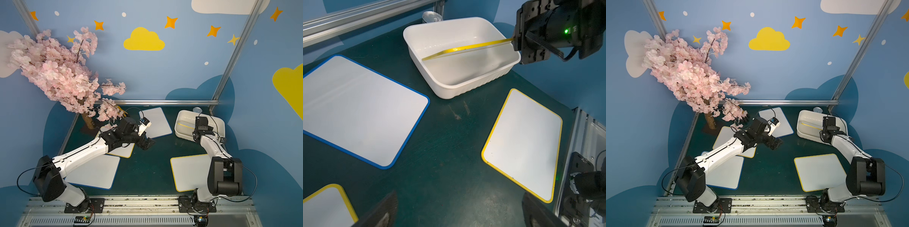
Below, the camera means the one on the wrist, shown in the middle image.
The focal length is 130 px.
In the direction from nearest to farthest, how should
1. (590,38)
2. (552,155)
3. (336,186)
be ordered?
1. (590,38)
2. (336,186)
3. (552,155)

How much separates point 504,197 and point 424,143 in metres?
0.22

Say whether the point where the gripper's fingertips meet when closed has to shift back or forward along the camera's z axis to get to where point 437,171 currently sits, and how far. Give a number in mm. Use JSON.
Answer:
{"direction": "forward", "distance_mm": 192}

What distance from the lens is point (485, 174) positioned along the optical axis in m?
0.30

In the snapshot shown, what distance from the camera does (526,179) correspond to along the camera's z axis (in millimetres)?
313

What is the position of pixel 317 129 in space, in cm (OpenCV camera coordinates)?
(-29.0, 3.2, 27.8)

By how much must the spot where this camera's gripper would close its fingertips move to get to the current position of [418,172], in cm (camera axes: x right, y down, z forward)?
(-8.2, 6.6, 18.4)

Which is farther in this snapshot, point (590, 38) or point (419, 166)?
point (419, 166)

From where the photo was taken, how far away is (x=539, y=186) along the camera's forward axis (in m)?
0.31

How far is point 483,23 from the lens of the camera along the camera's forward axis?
49.7cm

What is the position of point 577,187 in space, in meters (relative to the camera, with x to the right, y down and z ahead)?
(0.320, 0.180, 0.308)

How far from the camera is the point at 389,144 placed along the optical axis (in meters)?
0.29

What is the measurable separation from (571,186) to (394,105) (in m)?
0.51

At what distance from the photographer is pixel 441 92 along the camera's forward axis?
340 millimetres

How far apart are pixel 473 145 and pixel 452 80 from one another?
201 mm

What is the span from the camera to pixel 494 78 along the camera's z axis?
0.43 meters

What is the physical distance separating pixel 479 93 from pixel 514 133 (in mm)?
157

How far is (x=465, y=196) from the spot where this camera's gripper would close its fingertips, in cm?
21.4

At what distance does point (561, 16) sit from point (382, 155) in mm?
390

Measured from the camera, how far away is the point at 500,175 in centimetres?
30.7

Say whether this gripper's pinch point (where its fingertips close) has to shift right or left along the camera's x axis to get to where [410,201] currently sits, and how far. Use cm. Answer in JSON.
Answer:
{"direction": "left", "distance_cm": 9.1}

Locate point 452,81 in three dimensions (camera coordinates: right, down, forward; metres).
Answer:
(-0.007, -0.092, 0.410)

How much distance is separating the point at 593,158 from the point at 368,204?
627 millimetres

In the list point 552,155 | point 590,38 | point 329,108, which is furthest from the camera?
point 552,155

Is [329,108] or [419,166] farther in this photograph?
[329,108]

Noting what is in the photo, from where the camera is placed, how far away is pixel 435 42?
1.496 ft

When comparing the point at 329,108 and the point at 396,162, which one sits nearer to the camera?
the point at 396,162
